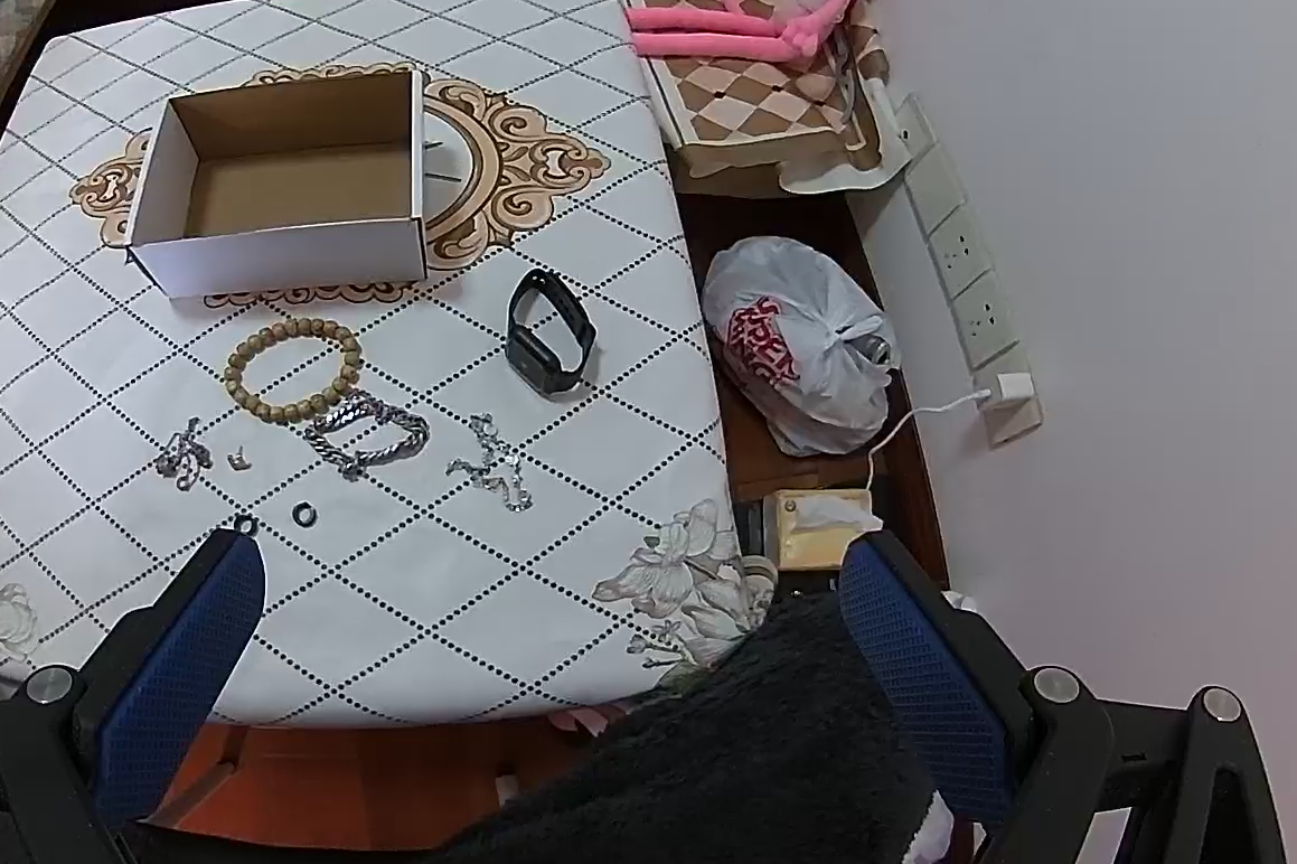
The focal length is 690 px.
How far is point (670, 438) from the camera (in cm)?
40.7
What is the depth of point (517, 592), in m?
0.362
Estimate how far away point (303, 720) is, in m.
0.324
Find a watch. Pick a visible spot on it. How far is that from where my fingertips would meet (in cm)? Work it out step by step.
Where the fingertips would meet: pixel (557, 528), depth: about 12.9 cm
Watch: pixel (528, 353), depth: about 39.8 cm
Forward = object depth - fingertip depth = 39.8 - 12.9 = 26.9 cm
Right of the fingertips: about -1.4 cm
Down from the fingertips: about -2.8 cm
Straight-line distance = sqrt(forward^2 + right^2 + down^2) = sqrt(26.9^2 + (-1.4)^2 + (-2.8)^2) = 27.1 cm
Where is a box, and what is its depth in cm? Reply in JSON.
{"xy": [291, 181], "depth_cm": 45.4}
